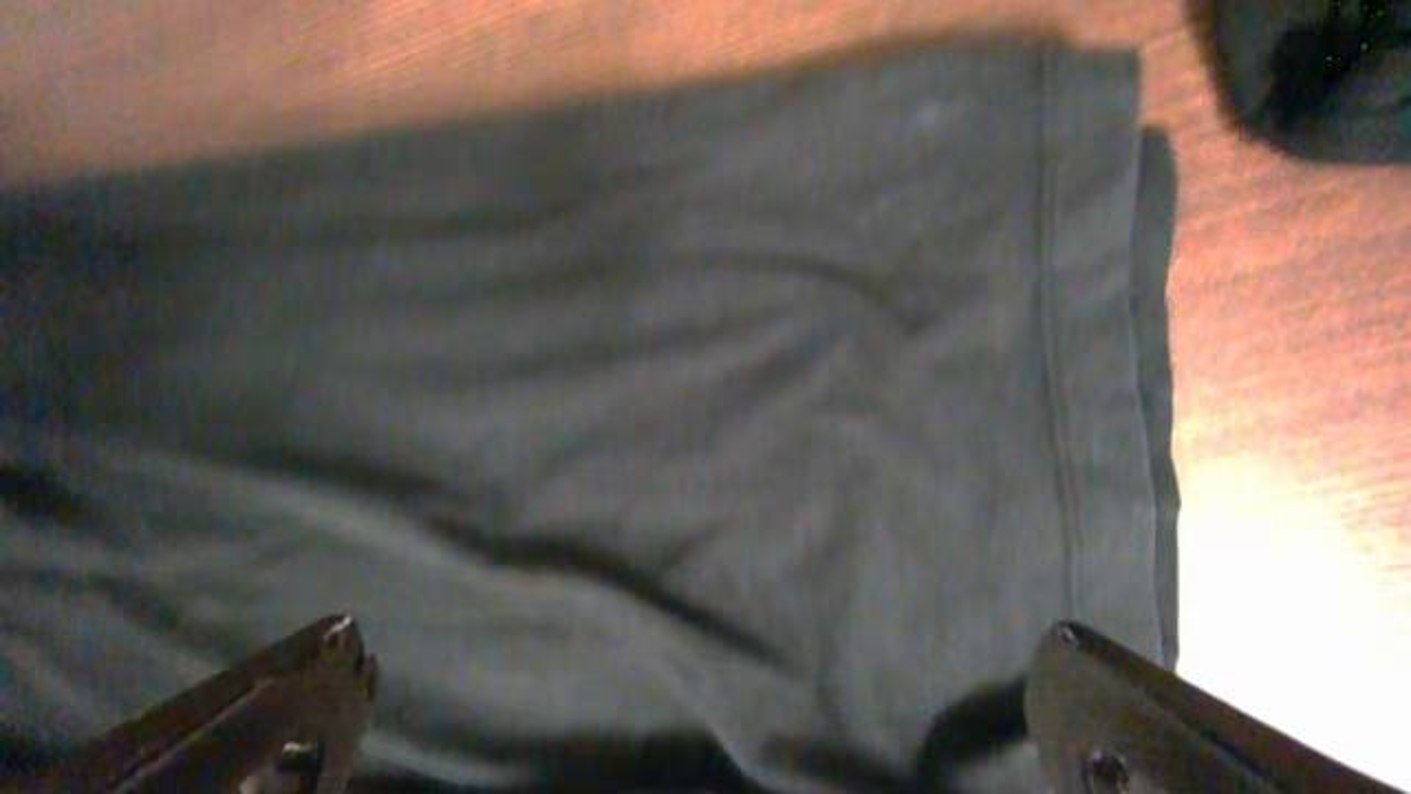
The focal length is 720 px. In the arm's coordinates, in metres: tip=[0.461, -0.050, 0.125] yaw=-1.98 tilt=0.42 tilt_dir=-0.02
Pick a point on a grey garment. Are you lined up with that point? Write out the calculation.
Grey garment: pixel (649, 393)
Where the gripper would land: (771, 487)
Offset right in the picture ≈ -0.040 m
Offset up in the picture ≈ 0.029 m
Picture right, in the arm's axes = (cos(yaw), sin(yaw)) = (cos(-1.98), sin(-1.98)) = (-0.398, -0.917)
Picture up, in the arm's axes = (-sin(yaw), cos(yaw)) = (0.917, -0.398)
Move = offset right × picture right + offset up × picture up = -0.040 × (-0.398, -0.917) + 0.029 × (0.917, -0.398) = (0.043, 0.025) m
Target = tip + move = (0.461, -0.050) + (0.043, 0.025) = (0.504, -0.025) m
Length of the move = √(0.043² + 0.025²) = 0.050 m
Lined up (within 0.02 m)? 0.050 ≥ 0.02, so no
